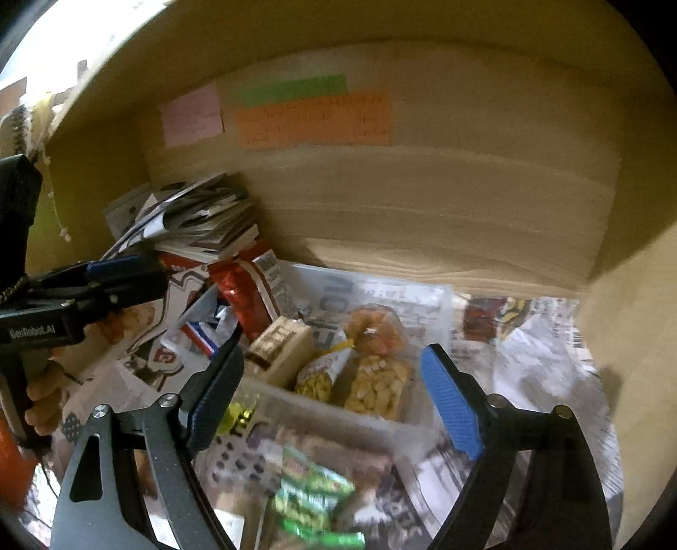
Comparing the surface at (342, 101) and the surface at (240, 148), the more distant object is the surface at (240, 148).
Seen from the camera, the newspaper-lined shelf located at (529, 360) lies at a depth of 0.238 m.
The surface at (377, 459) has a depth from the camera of 0.164 m.
